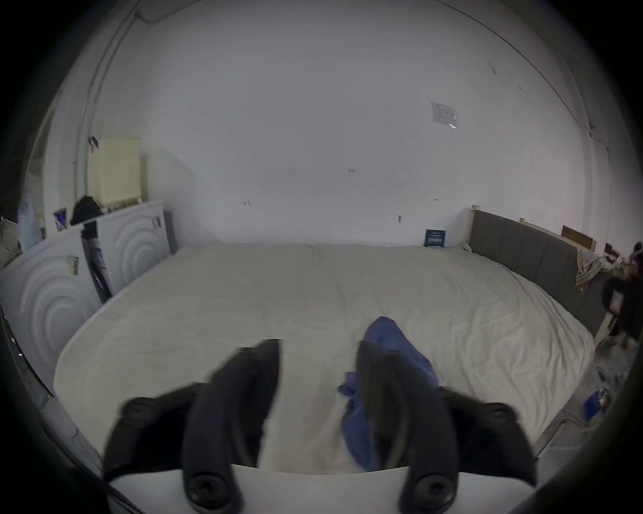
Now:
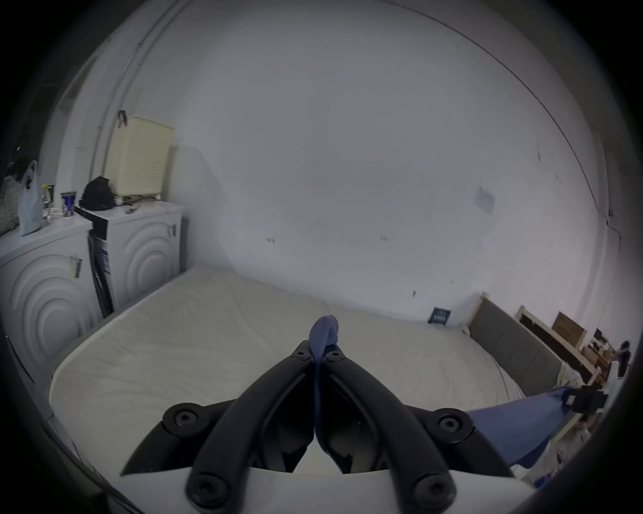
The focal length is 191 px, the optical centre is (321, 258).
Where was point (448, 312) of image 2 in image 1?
[443, 232]
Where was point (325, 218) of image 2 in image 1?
[290, 166]
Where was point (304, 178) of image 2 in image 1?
[261, 137]
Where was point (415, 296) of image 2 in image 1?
[401, 221]
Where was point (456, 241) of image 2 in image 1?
[426, 158]
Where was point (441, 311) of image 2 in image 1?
[434, 232]
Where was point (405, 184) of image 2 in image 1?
[356, 116]
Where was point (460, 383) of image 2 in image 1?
[470, 289]
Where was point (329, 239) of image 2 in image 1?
[298, 184]
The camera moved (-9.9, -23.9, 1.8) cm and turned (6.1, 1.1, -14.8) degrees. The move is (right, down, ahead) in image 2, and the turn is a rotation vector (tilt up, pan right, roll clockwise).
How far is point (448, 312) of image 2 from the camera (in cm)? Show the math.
Same point in image 1: (443, 232)
Lens distortion: too large to triangulate
Estimated depth ~ 120.6 cm
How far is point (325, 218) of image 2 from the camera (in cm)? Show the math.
Same point in image 1: (290, 166)
Lens distortion: too large to triangulate
Estimated depth ~ 107.6 cm
